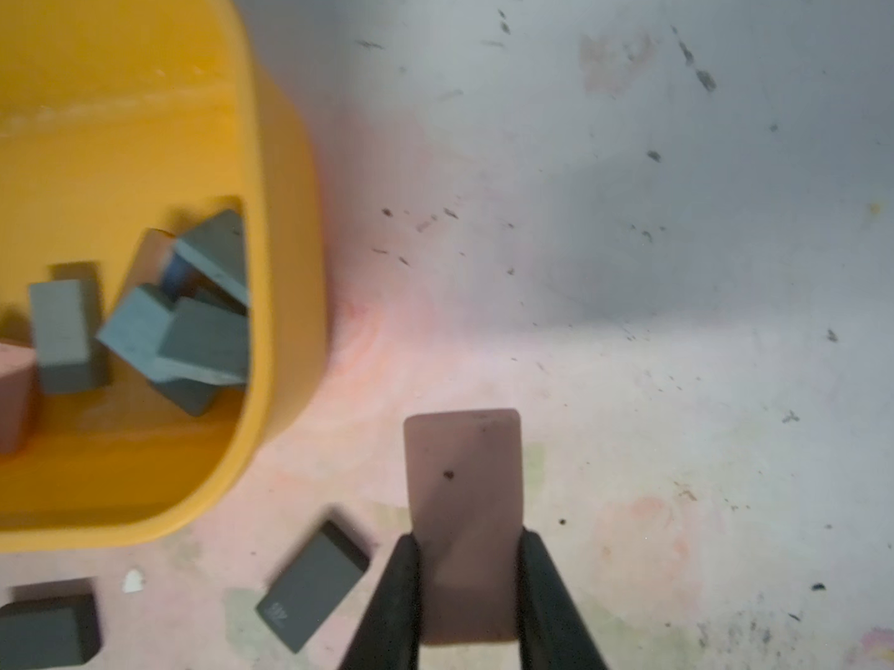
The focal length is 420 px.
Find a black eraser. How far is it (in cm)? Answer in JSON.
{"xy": [331, 562], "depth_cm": 17.0}
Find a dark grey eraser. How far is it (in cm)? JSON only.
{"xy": [45, 632], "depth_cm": 18.3}
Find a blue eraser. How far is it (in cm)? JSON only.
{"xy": [202, 353], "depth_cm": 14.6}
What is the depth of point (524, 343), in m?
0.169
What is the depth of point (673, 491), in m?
0.163
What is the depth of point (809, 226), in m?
0.158
